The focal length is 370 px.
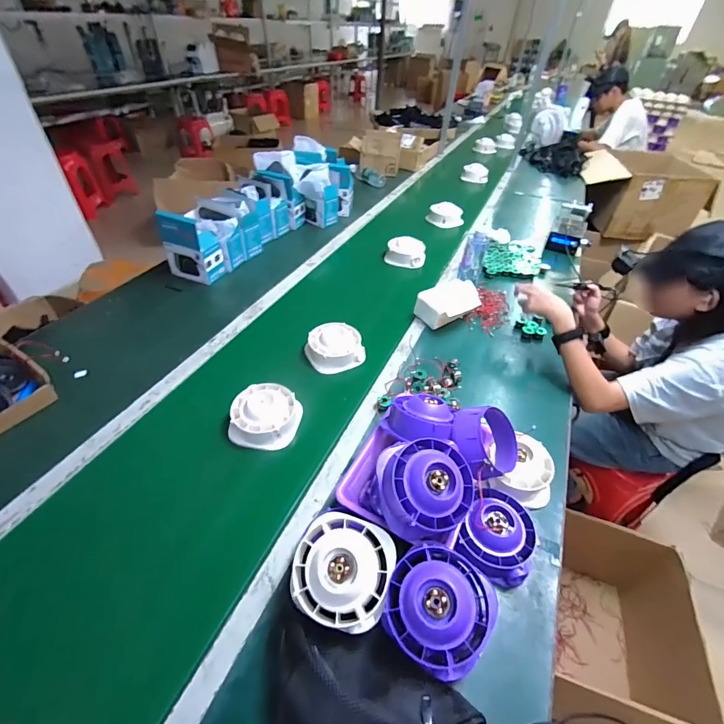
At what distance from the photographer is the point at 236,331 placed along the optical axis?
961mm

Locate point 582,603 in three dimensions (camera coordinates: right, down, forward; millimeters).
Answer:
(683, 748, 1147)

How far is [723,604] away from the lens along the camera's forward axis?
1178 mm

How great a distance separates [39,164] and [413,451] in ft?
7.064

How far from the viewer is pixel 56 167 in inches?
67.98

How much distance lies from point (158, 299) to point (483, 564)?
1.025m

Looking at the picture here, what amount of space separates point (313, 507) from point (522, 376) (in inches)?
23.92

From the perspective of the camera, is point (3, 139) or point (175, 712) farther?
point (3, 139)

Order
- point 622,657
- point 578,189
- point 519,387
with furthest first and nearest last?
point 578,189 → point 622,657 → point 519,387

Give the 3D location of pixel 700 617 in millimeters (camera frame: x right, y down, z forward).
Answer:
(1107, 835, 1212)

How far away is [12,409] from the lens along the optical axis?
0.716 m

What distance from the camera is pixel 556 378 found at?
0.899 metres

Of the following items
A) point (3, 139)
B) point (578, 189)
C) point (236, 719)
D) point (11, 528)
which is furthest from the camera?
point (578, 189)

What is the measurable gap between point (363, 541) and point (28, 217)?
7.009 feet

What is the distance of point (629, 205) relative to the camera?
1979 millimetres

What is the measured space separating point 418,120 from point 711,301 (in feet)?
6.087

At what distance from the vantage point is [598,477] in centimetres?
107.3

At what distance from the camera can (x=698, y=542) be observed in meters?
1.329

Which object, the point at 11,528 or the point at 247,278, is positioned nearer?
the point at 11,528

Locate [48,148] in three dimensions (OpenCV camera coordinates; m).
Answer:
(-1.415, -0.963, 1.674)

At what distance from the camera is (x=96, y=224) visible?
7.394ft

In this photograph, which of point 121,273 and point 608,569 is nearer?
point 608,569

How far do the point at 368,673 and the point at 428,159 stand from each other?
2.115 meters
